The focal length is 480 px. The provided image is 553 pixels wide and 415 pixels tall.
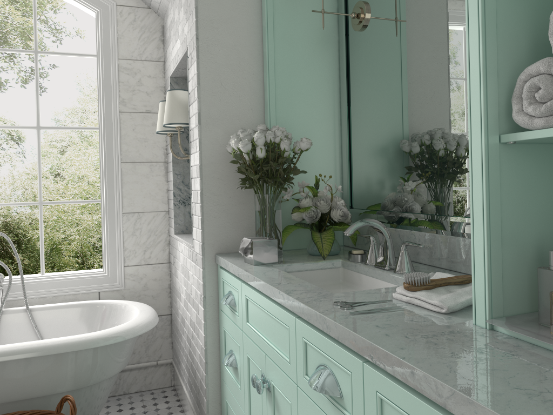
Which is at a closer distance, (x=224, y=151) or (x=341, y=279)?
(x=341, y=279)

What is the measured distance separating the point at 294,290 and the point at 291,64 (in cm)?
139

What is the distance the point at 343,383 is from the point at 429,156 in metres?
1.08

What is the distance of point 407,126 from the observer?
2.10 metres

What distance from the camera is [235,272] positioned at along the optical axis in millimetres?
2097

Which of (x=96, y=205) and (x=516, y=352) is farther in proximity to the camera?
(x=96, y=205)

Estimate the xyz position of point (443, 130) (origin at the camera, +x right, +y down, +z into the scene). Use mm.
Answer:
(656, -224, 1885)

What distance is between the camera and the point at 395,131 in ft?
7.18

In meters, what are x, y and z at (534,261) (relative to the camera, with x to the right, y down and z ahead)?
(0.63, 0.18, 1.16)

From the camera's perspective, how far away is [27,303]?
118 inches

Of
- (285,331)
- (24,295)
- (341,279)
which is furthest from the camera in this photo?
(24,295)

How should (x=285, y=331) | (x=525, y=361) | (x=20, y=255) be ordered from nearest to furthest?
(x=525, y=361)
(x=285, y=331)
(x=20, y=255)

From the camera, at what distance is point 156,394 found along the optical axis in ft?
11.3

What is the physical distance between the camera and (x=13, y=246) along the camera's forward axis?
10.0ft

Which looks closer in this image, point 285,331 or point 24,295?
point 285,331

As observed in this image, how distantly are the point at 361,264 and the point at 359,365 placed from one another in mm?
955

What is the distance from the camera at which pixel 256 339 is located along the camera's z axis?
185 cm

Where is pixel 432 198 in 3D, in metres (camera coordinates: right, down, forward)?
(0.64, 0.04, 1.96)

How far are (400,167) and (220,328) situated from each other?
120 centimetres

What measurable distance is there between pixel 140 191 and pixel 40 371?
1464 millimetres

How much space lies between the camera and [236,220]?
2.50 meters

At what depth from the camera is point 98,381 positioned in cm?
251

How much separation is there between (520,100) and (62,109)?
8.13 metres
